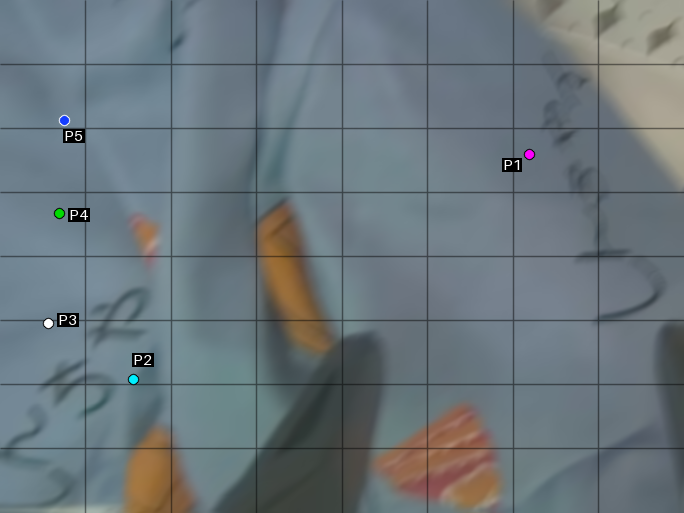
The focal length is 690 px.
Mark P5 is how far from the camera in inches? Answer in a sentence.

That's 4.6 inches.

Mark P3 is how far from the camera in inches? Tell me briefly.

Roughly 4.8 inches from the viewpoint.

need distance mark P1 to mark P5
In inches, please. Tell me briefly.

Estimated: 2.8 inches.

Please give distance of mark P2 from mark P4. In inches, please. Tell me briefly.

1.1 inches

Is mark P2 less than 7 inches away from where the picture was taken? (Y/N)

Y

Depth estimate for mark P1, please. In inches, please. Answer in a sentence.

I'd say 4.1 inches.

